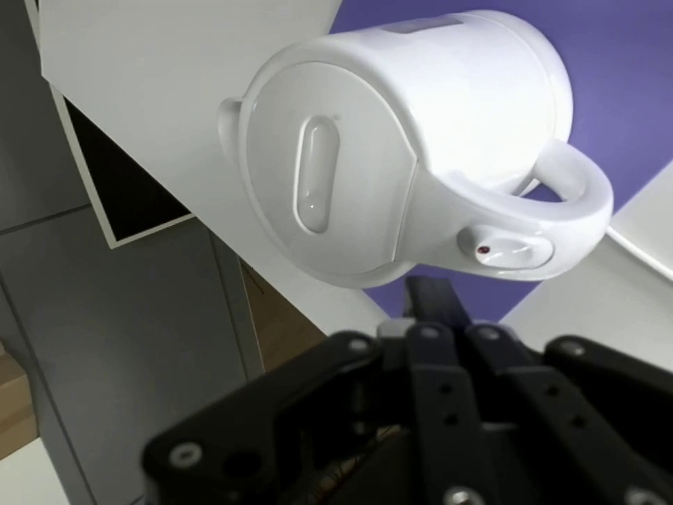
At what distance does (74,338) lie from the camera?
1361 millimetres

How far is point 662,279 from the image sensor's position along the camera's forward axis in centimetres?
34.1

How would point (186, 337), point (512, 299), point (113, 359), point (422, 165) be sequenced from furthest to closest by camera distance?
point (186, 337), point (113, 359), point (512, 299), point (422, 165)

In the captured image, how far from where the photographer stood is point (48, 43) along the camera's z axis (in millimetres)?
700

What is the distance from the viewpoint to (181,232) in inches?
61.88

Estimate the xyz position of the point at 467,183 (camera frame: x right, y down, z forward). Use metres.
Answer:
(0.055, -0.029, 0.217)

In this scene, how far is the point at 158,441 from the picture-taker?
8.8 centimetres

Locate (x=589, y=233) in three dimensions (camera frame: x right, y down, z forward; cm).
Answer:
(10.9, -0.8, 22.1)

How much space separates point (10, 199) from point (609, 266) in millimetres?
1284

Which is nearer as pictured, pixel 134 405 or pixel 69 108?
pixel 69 108

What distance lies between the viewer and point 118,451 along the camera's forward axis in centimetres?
151.5

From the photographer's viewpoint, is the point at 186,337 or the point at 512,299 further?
the point at 186,337

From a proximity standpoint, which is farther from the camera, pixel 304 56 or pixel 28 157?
pixel 28 157

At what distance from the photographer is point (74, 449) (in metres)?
1.421

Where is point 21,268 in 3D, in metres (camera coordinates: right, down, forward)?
(-0.760, 0.038, 1.244)

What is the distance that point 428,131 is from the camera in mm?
213

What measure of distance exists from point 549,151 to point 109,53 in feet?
1.793

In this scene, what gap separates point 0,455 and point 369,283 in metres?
1.384

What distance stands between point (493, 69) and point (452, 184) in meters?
0.091

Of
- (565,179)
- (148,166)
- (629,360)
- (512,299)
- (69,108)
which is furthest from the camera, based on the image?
(69,108)

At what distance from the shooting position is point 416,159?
0.216 m

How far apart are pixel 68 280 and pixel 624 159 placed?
1.338 meters

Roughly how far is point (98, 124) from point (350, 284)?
22.66 inches
